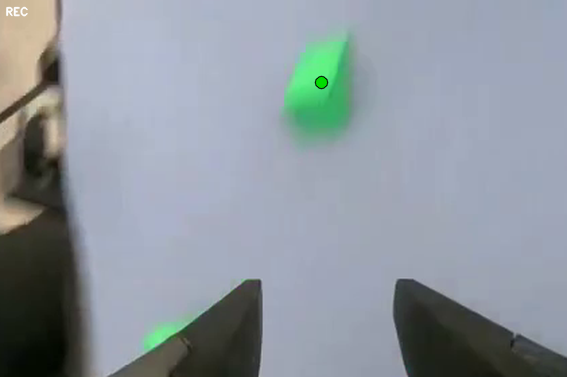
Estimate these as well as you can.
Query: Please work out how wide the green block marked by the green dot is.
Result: 3.7 centimeters
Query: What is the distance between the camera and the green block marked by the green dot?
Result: 24.6 centimeters
